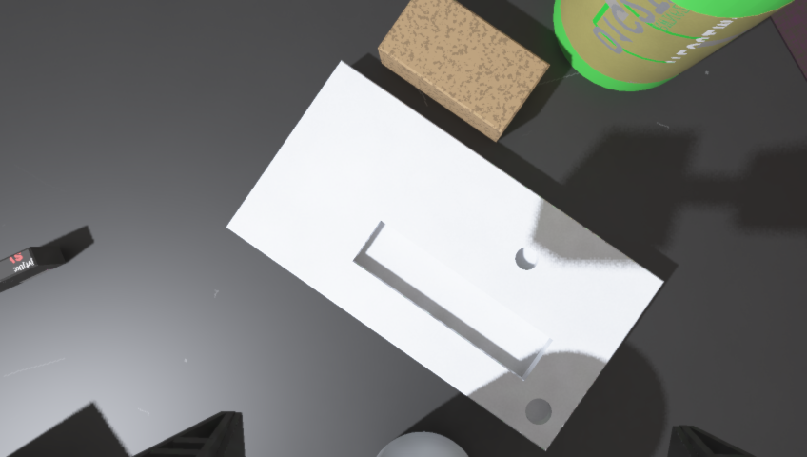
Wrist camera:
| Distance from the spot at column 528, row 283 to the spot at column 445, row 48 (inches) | 4 |
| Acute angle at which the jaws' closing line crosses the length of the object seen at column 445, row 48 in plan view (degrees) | 33 |
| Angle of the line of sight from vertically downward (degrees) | 2 |
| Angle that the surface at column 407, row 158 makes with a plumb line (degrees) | 90 |
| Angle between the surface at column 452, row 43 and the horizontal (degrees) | 0 |
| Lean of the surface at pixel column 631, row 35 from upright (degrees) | 0 |
